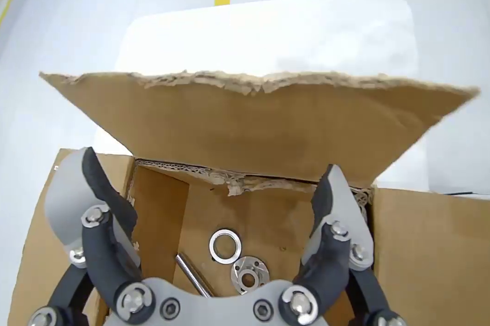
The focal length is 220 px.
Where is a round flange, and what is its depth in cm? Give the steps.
Position in the image: (250, 275)
Endpoints: (231, 281), (264, 264)
Size in pixels = √((264 − 231)² + (281 − 264)²) = 37 px
Physical size ≈ 5.6 cm
Distance = focal length × physical size / size in pixels = 220 × 5.6 / 37 = 33.3 cm
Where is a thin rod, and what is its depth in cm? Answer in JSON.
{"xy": [192, 276], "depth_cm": 34.3}
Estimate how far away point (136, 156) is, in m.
0.251
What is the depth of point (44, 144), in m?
1.441
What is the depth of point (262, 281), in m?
0.314
